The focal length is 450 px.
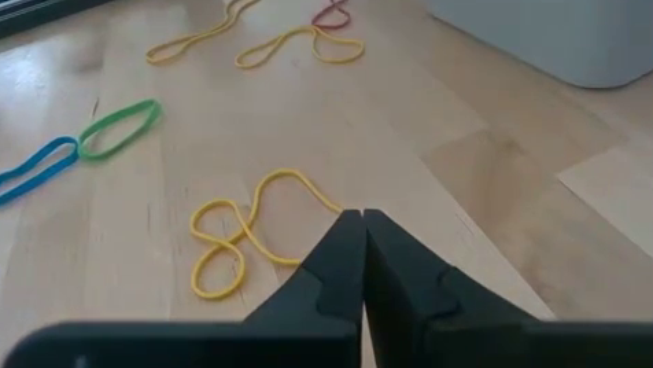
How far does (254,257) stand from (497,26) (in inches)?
8.33

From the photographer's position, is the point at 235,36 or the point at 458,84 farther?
the point at 235,36

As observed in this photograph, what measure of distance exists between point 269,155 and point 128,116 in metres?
0.15

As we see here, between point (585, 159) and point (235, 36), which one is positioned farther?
point (235, 36)

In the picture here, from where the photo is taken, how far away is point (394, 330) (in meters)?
0.08

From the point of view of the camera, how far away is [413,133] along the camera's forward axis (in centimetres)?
26.1

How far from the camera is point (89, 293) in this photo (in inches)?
8.79

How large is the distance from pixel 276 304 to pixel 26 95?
464 mm

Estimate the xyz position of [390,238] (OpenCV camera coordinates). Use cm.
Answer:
(1.2, 1.0, 8.7)

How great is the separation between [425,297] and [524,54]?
25.8cm

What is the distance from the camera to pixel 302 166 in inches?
10.24

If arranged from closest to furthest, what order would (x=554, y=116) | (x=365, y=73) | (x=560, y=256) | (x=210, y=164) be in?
1. (x=560, y=256)
2. (x=554, y=116)
3. (x=210, y=164)
4. (x=365, y=73)

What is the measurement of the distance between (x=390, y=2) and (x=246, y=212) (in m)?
0.26

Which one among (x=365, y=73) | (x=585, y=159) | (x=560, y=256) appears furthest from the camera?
(x=365, y=73)

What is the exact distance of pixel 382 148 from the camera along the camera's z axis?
0.26 metres

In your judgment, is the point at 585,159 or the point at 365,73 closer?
the point at 585,159

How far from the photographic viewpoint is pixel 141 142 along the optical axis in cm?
31.6

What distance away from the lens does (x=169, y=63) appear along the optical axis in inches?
15.79

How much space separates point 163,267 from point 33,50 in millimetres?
433

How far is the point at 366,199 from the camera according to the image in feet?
0.76

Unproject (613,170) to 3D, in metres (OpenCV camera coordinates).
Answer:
(0.136, -0.006, 0.211)

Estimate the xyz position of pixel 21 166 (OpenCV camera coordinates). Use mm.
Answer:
(-221, -12, 316)

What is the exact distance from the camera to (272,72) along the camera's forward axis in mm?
351
